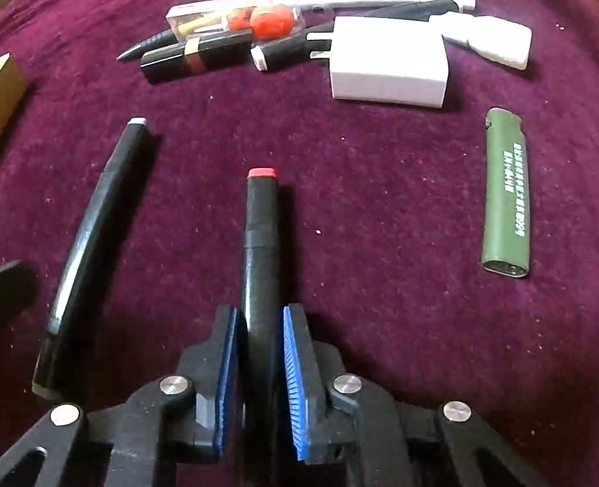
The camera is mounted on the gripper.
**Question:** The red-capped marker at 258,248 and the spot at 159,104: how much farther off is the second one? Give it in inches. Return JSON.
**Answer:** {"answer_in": 2.4}

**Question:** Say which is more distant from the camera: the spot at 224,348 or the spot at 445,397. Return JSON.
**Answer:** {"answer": "spot at 445,397"}

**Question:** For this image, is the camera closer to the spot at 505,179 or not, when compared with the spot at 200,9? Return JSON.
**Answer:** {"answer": true}

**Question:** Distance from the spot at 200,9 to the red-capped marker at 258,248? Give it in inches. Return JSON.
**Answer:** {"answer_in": 6.7}

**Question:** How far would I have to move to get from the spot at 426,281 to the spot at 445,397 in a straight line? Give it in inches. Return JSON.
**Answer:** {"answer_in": 1.7}

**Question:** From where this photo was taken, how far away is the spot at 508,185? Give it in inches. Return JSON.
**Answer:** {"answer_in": 5.1}

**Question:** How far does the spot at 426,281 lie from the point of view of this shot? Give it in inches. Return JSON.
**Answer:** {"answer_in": 5.2}

